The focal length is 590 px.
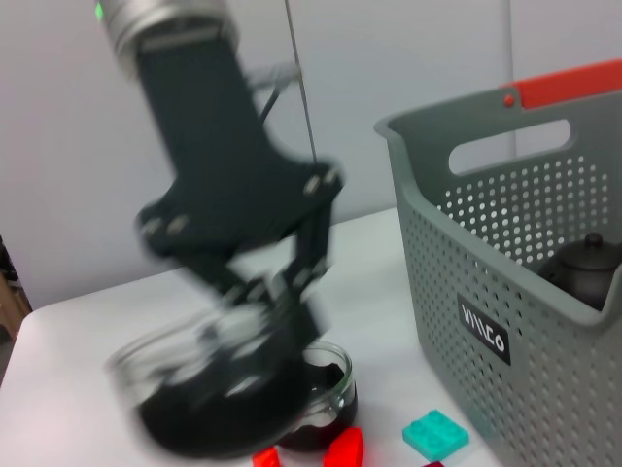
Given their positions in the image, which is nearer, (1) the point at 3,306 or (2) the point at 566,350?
(2) the point at 566,350

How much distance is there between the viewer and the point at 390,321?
1.765 ft

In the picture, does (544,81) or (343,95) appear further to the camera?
(343,95)

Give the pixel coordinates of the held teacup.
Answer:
(219, 393)

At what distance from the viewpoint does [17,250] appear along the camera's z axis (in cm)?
70.1

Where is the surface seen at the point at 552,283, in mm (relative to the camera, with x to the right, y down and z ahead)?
(190, 37, 480)

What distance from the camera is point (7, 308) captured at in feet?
6.42

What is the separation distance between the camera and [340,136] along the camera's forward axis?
2.441 feet

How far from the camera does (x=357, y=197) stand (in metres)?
0.78

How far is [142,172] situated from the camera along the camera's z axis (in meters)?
0.70

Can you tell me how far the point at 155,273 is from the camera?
29.52 inches

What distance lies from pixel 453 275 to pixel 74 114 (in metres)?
0.49

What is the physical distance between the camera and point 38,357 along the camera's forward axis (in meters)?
0.59

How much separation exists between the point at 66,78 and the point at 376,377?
461 mm

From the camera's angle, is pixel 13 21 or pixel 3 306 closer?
pixel 13 21

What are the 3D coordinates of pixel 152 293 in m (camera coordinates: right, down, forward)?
(-0.191, 0.065, 0.684)

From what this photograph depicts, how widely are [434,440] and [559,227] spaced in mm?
243

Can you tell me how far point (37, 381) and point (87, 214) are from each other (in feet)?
0.73
